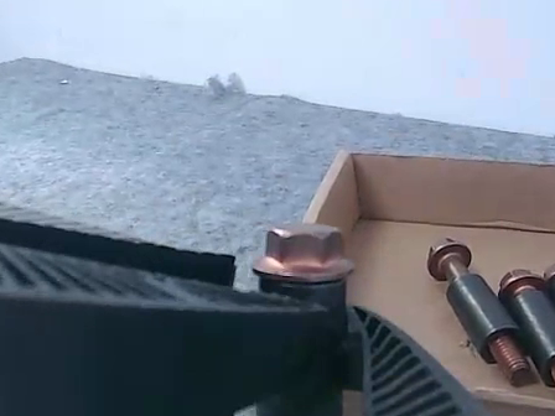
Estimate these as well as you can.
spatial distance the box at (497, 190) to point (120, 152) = 264 mm.
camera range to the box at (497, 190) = 269 mm.
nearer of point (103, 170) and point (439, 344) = Point (439, 344).
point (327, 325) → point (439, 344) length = 124 mm.
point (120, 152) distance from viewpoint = 411 mm.
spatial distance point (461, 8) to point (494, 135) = 95 mm.
